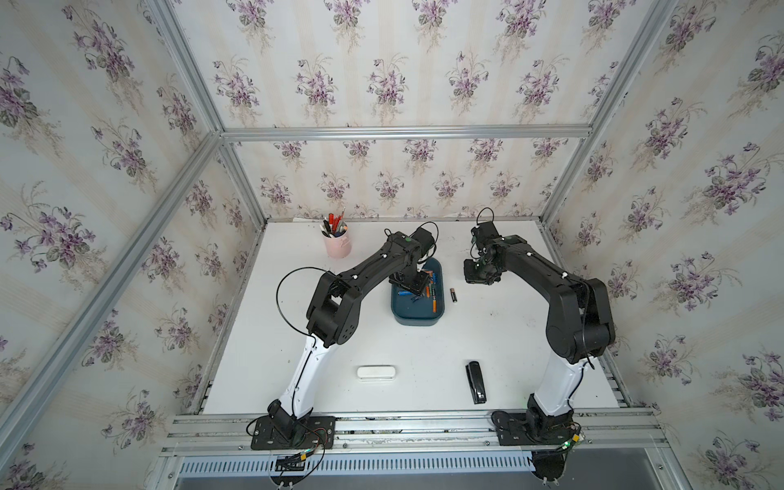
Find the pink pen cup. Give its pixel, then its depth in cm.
(341, 246), 103.9 cm
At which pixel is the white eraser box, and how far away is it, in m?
(371, 372), 0.809 m
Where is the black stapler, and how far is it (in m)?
(475, 377), 0.807 m
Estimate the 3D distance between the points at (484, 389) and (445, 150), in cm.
76.7
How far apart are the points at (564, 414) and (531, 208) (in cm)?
83.2
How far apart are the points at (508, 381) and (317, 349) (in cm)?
55.4
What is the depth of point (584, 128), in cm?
96.7
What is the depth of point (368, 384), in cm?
82.7
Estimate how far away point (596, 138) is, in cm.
96.6
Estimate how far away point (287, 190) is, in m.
1.16
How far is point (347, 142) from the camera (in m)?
1.02
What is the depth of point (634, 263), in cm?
85.7
